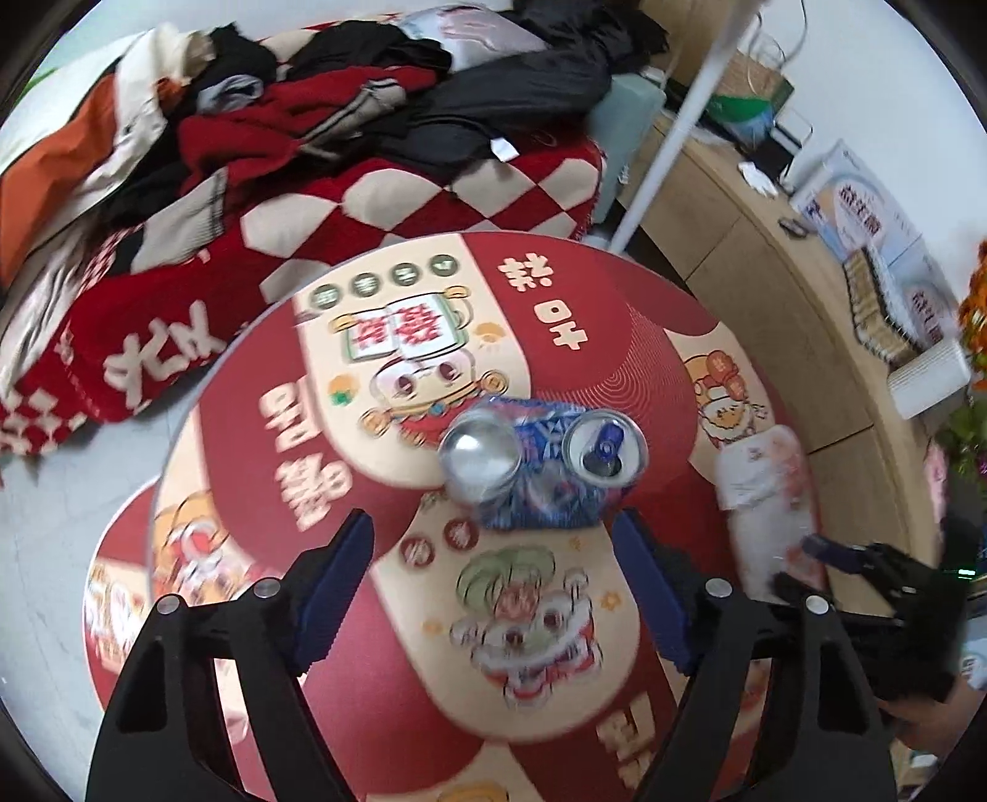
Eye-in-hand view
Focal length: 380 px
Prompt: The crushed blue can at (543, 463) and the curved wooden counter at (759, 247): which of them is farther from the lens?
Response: curved wooden counter

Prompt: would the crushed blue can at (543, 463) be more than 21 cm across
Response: no

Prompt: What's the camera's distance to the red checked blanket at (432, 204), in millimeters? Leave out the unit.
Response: 546

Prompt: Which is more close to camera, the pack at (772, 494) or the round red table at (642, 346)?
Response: pack

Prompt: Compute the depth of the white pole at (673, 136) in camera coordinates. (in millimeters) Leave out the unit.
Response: 508

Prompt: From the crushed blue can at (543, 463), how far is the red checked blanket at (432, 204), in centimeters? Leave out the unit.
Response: 49.9

